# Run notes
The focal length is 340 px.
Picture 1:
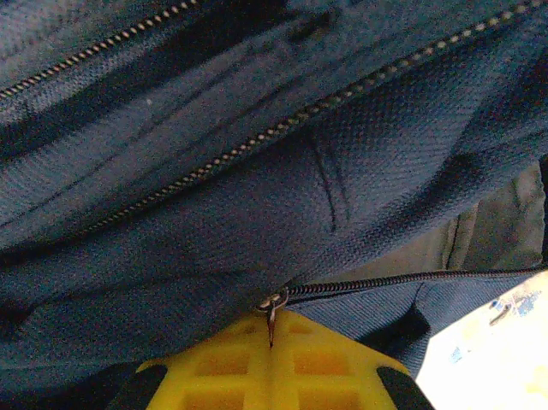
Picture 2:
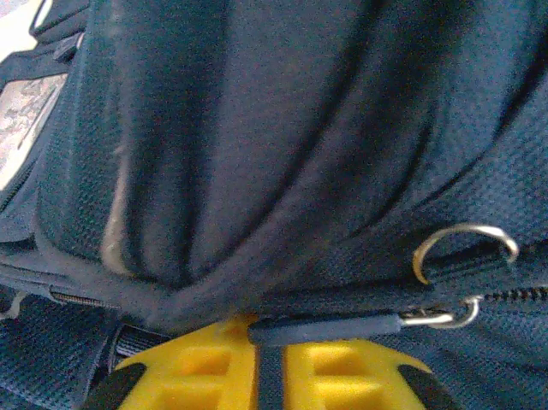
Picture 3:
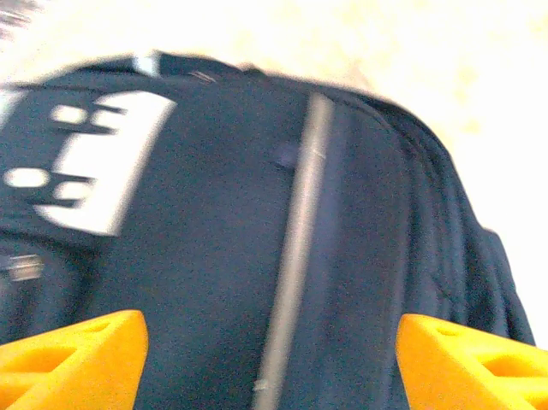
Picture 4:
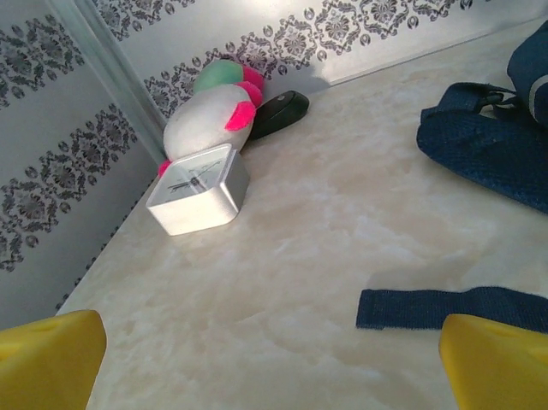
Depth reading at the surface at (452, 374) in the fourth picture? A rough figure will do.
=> 9 centimetres
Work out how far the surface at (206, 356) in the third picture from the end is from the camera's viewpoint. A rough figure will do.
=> 7 centimetres
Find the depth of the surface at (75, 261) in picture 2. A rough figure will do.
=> 9 centimetres
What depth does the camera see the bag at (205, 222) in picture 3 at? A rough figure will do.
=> 19 centimetres
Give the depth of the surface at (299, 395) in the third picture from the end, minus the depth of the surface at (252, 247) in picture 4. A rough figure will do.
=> -22 centimetres
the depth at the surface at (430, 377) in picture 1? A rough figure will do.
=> 25 centimetres
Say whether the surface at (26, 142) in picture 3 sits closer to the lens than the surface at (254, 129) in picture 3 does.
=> No
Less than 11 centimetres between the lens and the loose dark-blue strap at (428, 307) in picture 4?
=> No
